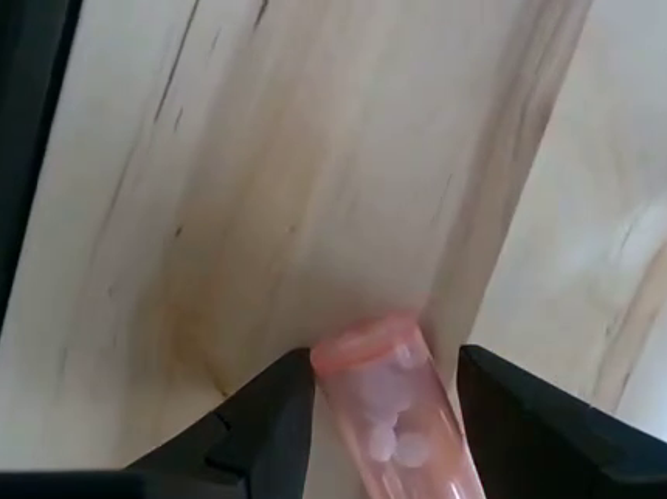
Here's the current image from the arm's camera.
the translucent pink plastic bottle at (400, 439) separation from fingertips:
0.016 metres.
